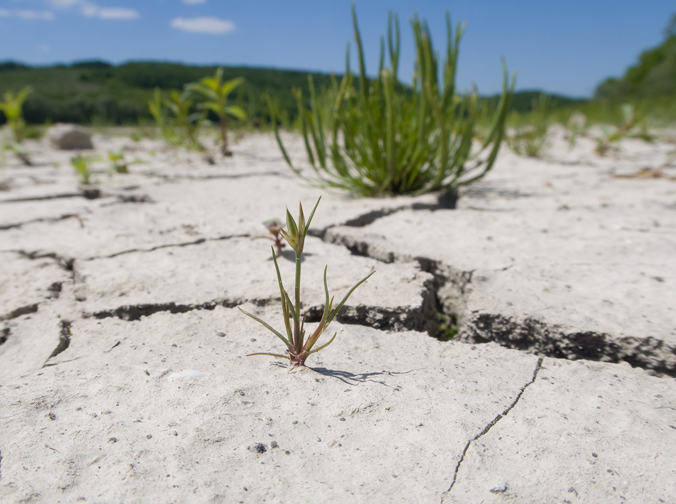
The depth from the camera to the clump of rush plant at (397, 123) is 448 mm.
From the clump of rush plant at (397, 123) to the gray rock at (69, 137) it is 600 mm.
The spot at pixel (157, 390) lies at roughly 206 mm from the camera.
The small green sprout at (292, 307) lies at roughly 210 mm from the camera.
